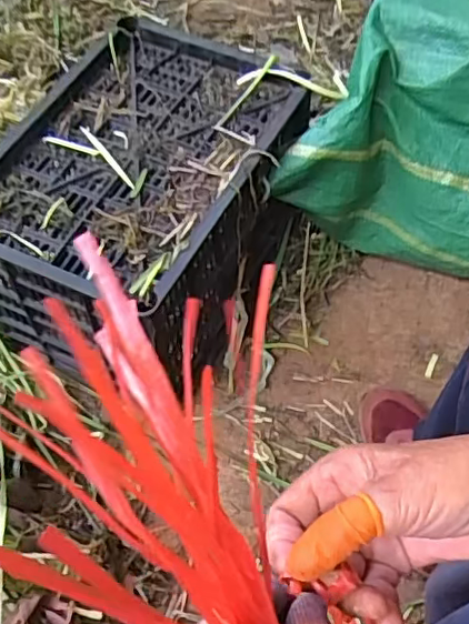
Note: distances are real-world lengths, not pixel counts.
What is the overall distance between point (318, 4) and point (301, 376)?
0.735 metres

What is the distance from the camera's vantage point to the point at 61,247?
699 mm

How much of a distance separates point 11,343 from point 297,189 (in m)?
0.412

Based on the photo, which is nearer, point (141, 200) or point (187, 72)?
point (141, 200)

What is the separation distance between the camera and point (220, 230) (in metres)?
0.746

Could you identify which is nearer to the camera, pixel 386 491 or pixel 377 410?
pixel 386 491

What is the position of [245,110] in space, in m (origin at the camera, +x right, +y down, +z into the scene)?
(0.014, -0.227, 0.814)

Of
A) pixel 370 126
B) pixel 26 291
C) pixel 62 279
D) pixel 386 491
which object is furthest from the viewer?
pixel 370 126

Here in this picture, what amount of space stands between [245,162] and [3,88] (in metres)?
0.497

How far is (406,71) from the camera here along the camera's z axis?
75.6 centimetres

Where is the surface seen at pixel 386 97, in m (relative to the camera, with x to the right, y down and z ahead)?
(0.171, -0.229, 0.769)

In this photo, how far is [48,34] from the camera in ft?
3.964

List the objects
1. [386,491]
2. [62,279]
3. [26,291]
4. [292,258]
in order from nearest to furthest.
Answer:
[386,491], [62,279], [26,291], [292,258]

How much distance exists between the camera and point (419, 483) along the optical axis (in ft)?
0.895

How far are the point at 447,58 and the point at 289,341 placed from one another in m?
0.365

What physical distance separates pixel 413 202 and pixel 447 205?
0.136ft

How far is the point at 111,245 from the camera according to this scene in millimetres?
694

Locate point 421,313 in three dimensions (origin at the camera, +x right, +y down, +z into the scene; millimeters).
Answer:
(264, 10, 899)

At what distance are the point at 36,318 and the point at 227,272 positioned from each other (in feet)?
0.766

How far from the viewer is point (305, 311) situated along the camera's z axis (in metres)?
0.886

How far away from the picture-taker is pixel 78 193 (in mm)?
733

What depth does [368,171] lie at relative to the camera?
812mm

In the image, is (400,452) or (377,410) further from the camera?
(377,410)
